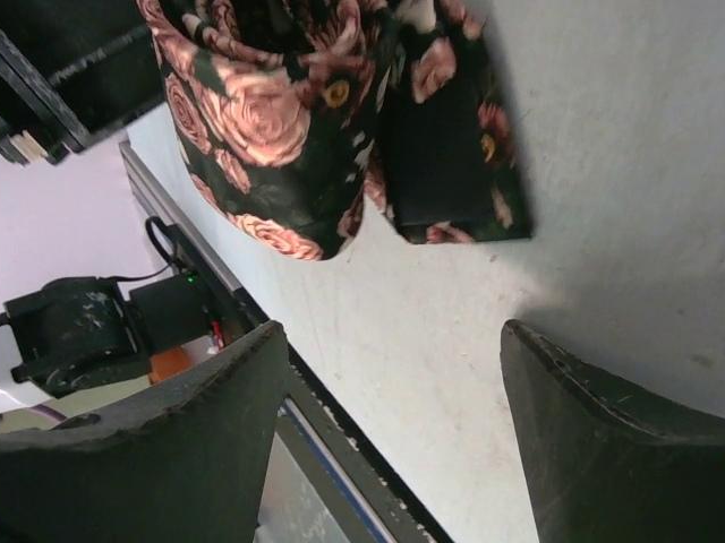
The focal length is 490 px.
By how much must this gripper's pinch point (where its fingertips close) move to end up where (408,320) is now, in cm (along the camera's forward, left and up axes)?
(4.9, -1.0, -0.2)

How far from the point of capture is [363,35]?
0.118m

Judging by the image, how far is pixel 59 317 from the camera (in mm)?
388

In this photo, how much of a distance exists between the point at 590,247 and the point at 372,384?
15.6 cm

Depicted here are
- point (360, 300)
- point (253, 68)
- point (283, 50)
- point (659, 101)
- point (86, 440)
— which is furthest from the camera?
point (360, 300)

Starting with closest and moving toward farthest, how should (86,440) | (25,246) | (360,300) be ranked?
1. (86,440)
2. (360,300)
3. (25,246)

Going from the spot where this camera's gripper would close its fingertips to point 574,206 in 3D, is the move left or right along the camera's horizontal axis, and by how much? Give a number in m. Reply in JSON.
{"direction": "right", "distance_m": 0.042}

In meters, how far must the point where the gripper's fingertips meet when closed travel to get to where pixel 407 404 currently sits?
0.087

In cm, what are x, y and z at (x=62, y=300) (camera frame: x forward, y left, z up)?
(39.5, 23.4, -2.3)

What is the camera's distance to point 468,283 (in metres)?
0.159

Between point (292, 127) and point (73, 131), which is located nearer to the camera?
point (292, 127)

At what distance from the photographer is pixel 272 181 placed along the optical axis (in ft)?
0.432

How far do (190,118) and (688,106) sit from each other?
0.118 m

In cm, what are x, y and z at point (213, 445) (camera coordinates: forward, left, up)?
(9.3, 2.8, -3.3)

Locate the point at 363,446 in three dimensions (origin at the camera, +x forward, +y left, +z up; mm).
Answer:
(289, -1, -104)

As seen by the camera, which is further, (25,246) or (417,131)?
(25,246)

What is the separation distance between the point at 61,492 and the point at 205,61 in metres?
0.095

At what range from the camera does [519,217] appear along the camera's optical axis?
5.05 inches

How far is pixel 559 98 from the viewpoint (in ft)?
0.360

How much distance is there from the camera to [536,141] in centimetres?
11.9

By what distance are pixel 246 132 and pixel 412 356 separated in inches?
4.69

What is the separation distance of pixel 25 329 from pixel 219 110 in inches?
13.64

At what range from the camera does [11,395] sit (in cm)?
36.6

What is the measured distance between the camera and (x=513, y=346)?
0.432 feet

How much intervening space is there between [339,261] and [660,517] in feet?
0.605

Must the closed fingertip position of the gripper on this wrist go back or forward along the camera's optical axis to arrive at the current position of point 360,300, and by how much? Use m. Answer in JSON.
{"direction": "forward", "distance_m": 0.079}

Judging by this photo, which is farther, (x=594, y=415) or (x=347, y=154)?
(x=347, y=154)
